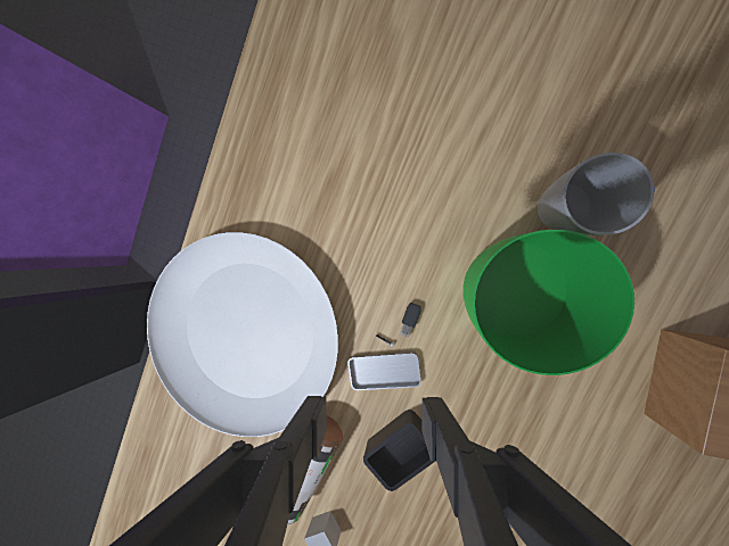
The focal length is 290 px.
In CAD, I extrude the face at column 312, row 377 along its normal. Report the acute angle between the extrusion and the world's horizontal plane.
66°
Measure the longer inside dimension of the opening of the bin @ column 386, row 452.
7.4 centimeters
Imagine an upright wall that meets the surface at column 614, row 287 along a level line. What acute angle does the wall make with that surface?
1°
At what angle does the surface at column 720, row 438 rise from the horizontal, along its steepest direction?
0°
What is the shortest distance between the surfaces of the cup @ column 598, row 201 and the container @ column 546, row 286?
0.9 centimeters
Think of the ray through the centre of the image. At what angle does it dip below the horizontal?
80°
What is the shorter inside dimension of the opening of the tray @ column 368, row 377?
4.1 centimeters
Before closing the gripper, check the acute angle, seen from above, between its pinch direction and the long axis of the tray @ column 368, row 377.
7°
